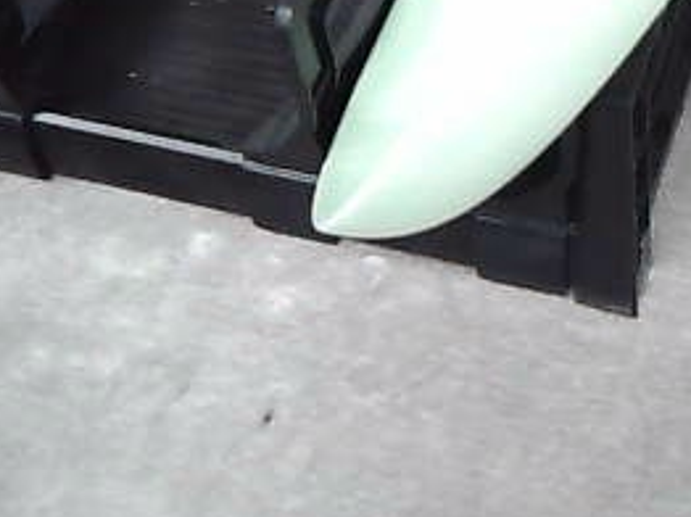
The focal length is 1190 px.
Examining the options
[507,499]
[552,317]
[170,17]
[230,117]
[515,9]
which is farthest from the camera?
[170,17]

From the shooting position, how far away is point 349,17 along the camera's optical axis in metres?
0.289

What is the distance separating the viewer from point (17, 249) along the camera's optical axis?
1.103 ft

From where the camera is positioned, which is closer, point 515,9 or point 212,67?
point 515,9

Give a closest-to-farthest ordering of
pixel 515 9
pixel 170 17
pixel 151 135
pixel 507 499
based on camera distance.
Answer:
pixel 515 9, pixel 507 499, pixel 151 135, pixel 170 17

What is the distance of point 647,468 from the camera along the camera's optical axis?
0.263 m

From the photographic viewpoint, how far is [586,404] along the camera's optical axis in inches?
10.79

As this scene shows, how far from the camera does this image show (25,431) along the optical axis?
30.4 centimetres

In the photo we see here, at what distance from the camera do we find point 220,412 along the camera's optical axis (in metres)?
0.295

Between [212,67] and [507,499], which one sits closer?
[507,499]

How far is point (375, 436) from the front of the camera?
0.924 feet

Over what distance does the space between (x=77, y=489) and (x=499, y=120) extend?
0.152 metres

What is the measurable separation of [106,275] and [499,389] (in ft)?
0.366

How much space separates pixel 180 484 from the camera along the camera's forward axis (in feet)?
0.940

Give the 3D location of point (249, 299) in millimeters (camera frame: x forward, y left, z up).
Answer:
(311, 25, -11)

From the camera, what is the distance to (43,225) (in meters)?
0.339

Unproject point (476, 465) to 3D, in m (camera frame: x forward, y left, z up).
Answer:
(0.272, -0.030, -0.048)

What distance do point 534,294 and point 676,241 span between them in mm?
38

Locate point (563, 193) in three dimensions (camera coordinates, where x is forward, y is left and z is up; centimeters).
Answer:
(26.7, -4.9, 1.5)

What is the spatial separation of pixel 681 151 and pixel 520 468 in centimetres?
9.7

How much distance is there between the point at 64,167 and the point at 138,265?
0.130ft

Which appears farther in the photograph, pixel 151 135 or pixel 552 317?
pixel 151 135
